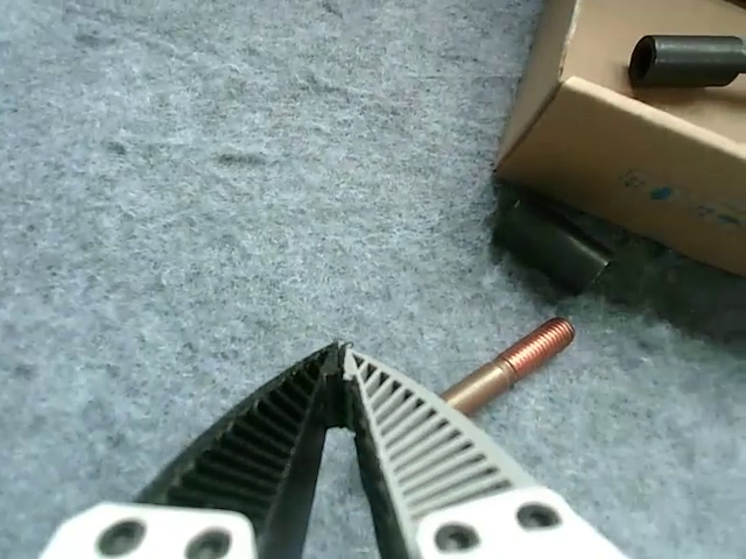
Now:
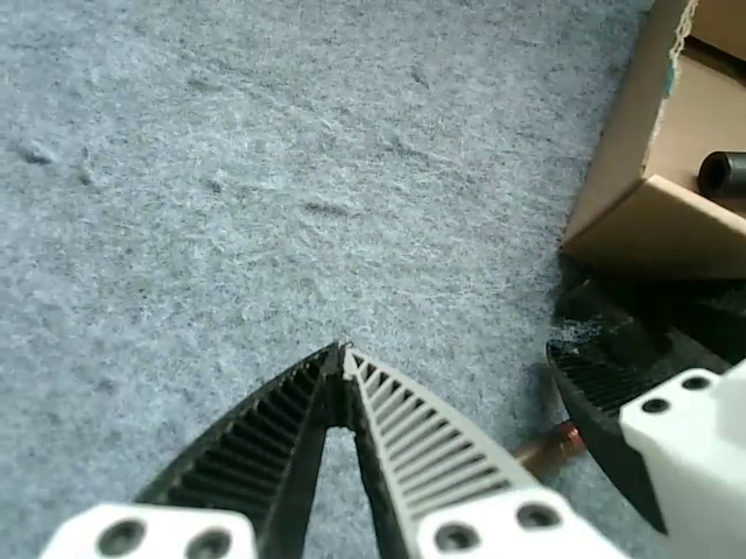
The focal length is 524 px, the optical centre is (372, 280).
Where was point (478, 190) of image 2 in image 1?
[403, 121]
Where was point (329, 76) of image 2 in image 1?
[232, 15]
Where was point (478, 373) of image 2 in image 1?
[417, 311]
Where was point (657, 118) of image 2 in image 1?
[574, 14]
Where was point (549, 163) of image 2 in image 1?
[478, 85]
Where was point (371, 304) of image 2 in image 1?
[299, 254]
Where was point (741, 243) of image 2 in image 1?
[668, 140]
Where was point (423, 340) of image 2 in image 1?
[357, 284]
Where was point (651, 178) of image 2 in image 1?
[568, 81]
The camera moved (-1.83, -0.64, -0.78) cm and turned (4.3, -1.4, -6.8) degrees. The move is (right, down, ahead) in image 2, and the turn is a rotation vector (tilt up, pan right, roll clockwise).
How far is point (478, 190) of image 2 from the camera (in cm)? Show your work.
In image 1: (403, 121)
Lens distortion: small
With the camera's turn undone = (403, 121) rotated by (-4.3, 1.4, 6.8) degrees = (431, 168)
Shift in x = 431 - 478 = -47 px
Pixels from centre = 431 - 372 = 59 px
Depth = (focal length × move right - pixels from centre × move ahead) / shift = (524 × (-1.83) - 59 × (-0.78)) / (-47) = (-958.92 - (-46.02)) / (-47) = -912.9 / (-47) = 19.4 cm
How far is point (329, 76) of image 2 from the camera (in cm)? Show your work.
In image 1: (232, 15)
Lens distortion: small
With the camera's turn undone = (232, 15) rotated by (-4.3, 1.4, 6.8) degrees = (279, 51)
Shift in x = 279 - 329 = -50 px
Pixels from centre = 279 - 372 = -93 px
Depth = (focal length × move right - pixels from centre × move ahead) / shift = (524 × (-1.83) - (-93) × (-0.78)) / (-50) = (-958.92 - 72.54) / (-50) = -1031.46 / (-50) = 20.6 cm
